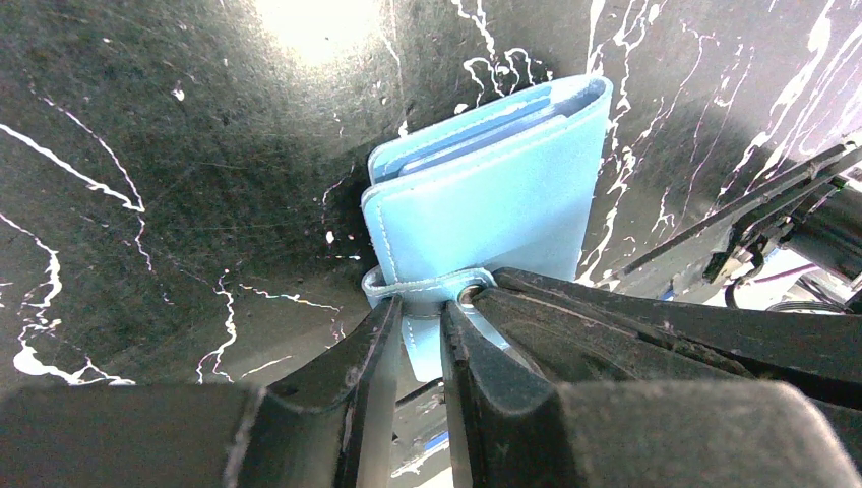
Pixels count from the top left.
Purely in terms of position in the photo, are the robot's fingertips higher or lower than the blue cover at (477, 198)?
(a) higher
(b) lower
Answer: (b) lower
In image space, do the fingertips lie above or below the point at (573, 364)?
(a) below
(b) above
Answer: (b) above
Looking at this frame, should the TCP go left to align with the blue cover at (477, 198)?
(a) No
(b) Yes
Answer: (a) No
